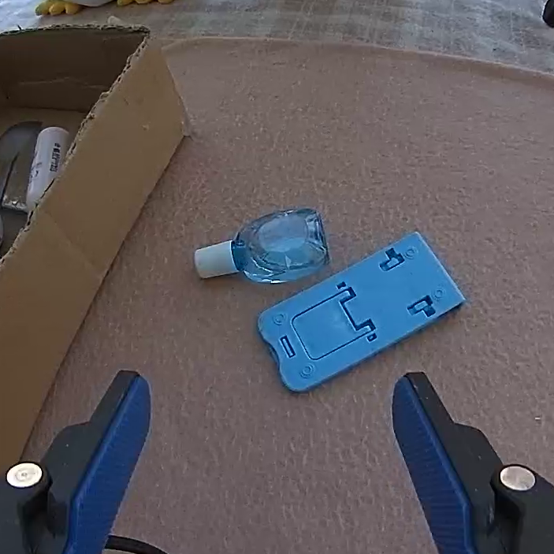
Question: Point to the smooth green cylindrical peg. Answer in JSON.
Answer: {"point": null}

Question: Find the flat blue phone stand. Give the pixel, then the depth in cm. Answer in JSON.
Answer: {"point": [358, 314], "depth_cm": 18.5}

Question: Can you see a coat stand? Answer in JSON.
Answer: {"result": false}

